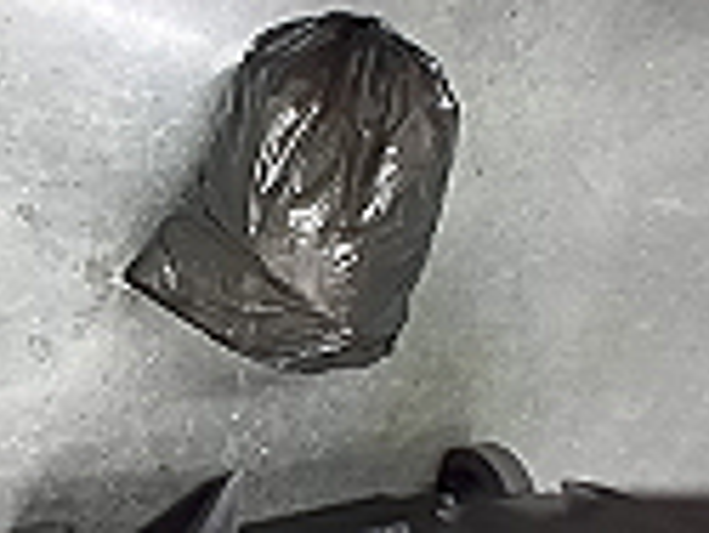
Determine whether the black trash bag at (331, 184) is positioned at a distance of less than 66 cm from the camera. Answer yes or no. yes
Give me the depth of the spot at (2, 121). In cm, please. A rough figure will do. 48
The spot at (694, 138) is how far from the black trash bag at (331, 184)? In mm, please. 976
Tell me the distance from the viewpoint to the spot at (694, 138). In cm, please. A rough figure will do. 108
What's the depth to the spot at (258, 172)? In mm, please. 409
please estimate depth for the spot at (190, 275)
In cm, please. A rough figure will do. 45
